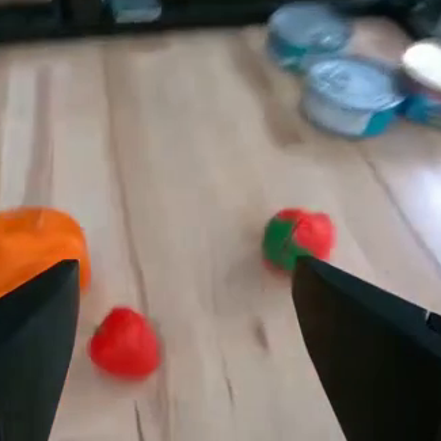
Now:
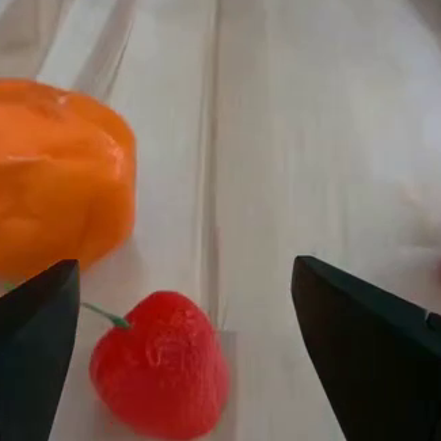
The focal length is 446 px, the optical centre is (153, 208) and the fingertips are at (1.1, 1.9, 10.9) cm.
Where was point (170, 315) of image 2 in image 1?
[123, 319]
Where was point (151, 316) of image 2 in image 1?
[113, 322]
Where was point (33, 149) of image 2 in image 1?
[35, 255]
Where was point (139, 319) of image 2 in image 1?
[107, 325]
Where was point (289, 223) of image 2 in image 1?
[178, 247]
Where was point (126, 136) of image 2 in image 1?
[78, 230]
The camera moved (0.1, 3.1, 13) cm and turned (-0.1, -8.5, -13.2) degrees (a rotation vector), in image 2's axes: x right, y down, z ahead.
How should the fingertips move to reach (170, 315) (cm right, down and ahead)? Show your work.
In image 1: (123, 319)
Lens distortion: small
Corrected for the turn = (123, 319) rotated by (0.1, 8.5, 13.2) degrees = (164, 316)
Disparity in x = 164 − 170 = -6 px, too small to triangulate
Depth by eye ≈ 12.7 cm
Right of the camera = (x − centre x) × depth / focal length = (170 − 153) × 12.7 / 446 = 0.5 cm
Down from the camera = (y − centre y) × depth / focal length = (315 − 208) × 12.7 / 446 = 3.0 cm
From the fingertips = (right, down, depth) − fingertips = (0.5, 3.0, 12.7) − (1.1, 1.9, 10.9) = (-0.6, 1.1, 1.8) cm
Between the fingers? maybe
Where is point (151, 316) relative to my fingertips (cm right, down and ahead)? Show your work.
In image 1: (113, 322)
Lens distortion: small
Corrected for the turn = (113, 322) rotated by (0.1, 8.5, 13.2) degrees = (154, 316)
Disparity in x = 154 − 151 = 3 px, too small to triangulate
Depth by eye ≈ 12.7 cm
Right of the camera = (x − centre x) × depth / focal length = (151 − 153) × 12.7 / 446 = -0.1 cm
Down from the camera = (y − centre y) × depth / focal length = (316 − 208) × 12.7 / 446 = 3.1 cm
From the fingertips = (right, down, depth) − fingertips = (-0.1, 3.1, 12.7) − (1.1, 1.9, 10.9) = (-1.2, 1.2, 1.8) cm
Between the fingers? no
